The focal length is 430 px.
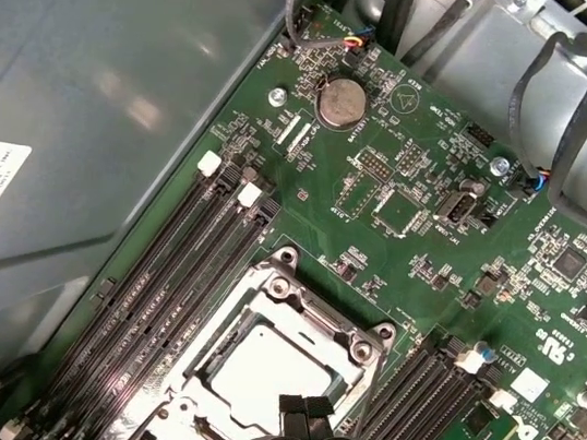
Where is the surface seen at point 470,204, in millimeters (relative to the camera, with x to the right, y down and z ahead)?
(72, -6, 179)

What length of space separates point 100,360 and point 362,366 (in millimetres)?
120

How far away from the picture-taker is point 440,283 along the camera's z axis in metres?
0.193

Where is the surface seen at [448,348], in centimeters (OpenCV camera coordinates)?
(6.3, 5.2, 17.6)

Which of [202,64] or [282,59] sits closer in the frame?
[202,64]

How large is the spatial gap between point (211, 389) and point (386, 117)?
143 millimetres

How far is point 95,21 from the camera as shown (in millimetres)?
80

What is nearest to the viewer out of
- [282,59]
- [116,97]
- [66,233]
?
[116,97]

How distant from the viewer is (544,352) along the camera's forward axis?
197 millimetres

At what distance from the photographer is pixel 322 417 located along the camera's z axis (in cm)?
12.6

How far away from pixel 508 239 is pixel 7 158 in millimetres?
189

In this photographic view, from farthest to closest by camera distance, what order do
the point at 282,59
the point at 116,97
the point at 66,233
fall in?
the point at 282,59
the point at 66,233
the point at 116,97

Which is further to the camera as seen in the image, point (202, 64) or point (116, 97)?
point (202, 64)

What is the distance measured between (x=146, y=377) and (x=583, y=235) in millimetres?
206

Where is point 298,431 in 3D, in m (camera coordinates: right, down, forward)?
(0.001, 0.058, 0.116)

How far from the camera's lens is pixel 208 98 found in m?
0.175

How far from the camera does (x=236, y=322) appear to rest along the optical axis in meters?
0.188

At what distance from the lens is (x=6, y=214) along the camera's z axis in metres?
0.096

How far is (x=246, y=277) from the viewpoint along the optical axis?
7.53 inches

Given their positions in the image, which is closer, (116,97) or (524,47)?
(116,97)

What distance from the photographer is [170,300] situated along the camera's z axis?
0.192m

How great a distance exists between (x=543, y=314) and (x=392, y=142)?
0.337 feet

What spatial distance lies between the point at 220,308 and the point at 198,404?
45mm
